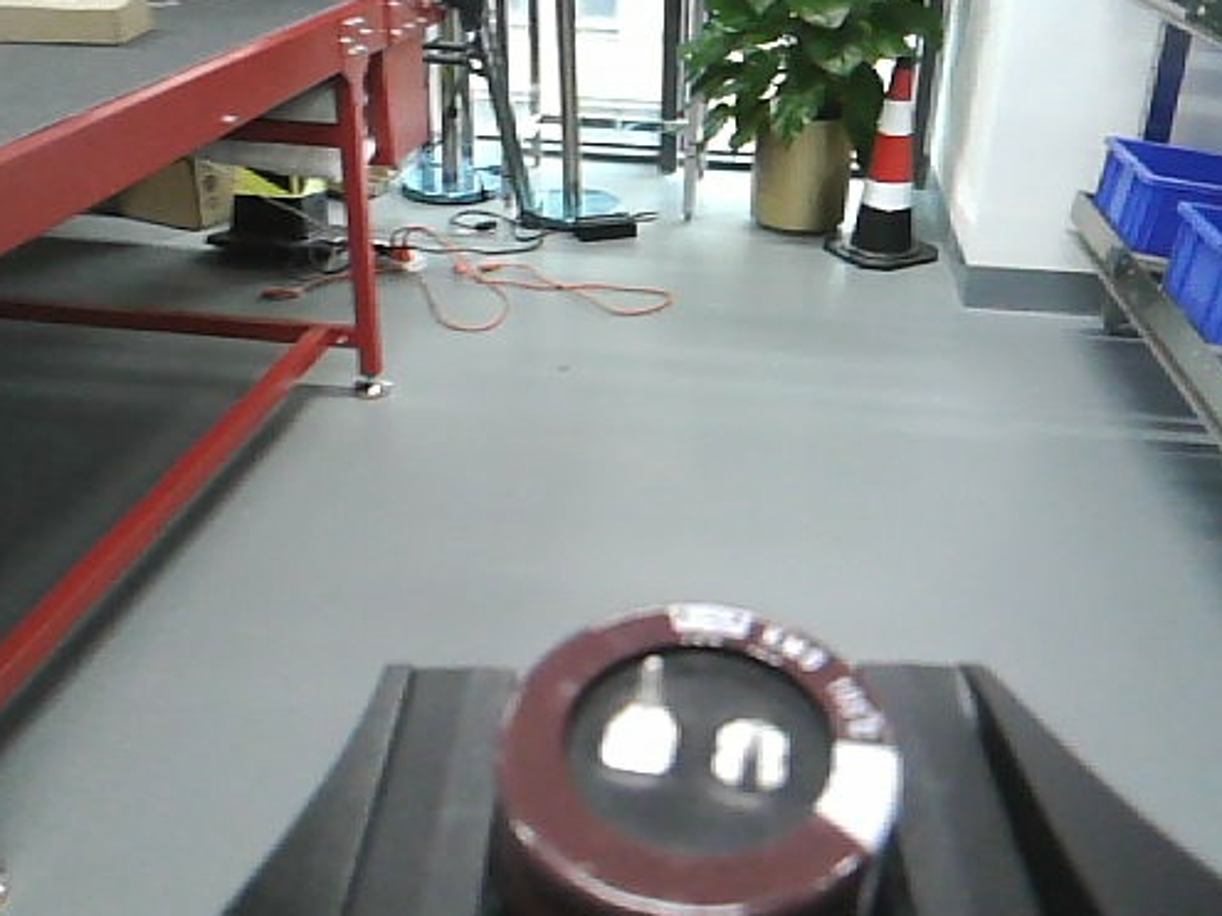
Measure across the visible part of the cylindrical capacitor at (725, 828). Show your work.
Real span ≈ 2.7 cm
Opposite edges: (502, 828), (889, 828)
Span in the image = 889 - 502 = 387 px
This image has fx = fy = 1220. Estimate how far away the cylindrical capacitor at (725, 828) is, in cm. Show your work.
Distance = focal length * real span / span in the image = 1220 * 2.7 / 387 = 8.5 cm
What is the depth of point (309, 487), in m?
2.177
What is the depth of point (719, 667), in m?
0.096
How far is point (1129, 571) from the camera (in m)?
1.995
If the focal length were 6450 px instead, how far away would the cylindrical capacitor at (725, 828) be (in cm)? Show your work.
Distance = focal length * real span / span in the image = 6450 * 2.7 / 387 = 45.0 cm
